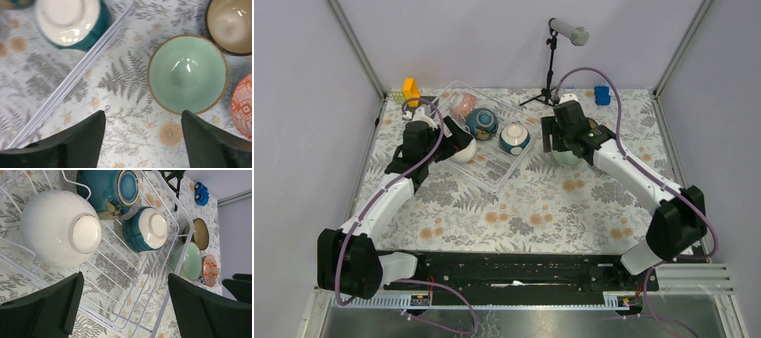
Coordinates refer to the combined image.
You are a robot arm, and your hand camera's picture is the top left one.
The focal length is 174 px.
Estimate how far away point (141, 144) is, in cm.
32.7
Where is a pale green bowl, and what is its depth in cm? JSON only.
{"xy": [188, 73], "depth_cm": 31.7}
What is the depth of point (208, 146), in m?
0.090
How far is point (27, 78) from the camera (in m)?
0.327
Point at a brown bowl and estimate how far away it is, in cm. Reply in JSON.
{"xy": [243, 23], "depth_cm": 29.0}
